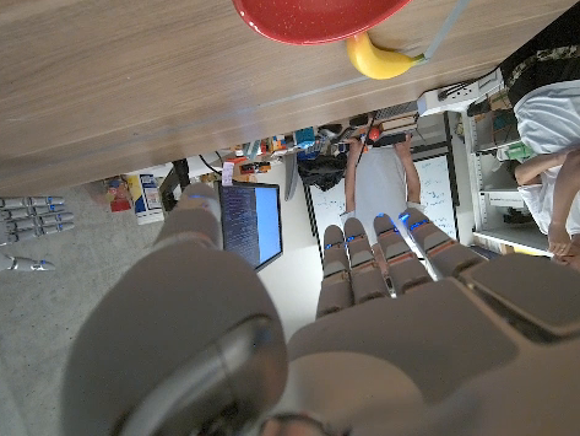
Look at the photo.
depth at the surface at (375, 89) (millimeters) = 629
the surface at (326, 55) compared to the surface at (225, 203), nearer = surface at (326, 55)
farther item, the surface at (482, 235) vs the surface at (297, 252) = surface at (297, 252)
greater camera distance (the surface at (491, 135), the surface at (281, 82)) = surface at (491, 135)
distance the surface at (326, 55) to the surface at (491, 135) (millimeters) = 2309
distance from the surface at (281, 82) to the surface at (482, 235) (millimeters) = 2357
dist the surface at (225, 203) to the surface at (297, 252) (millimeters) = 1784
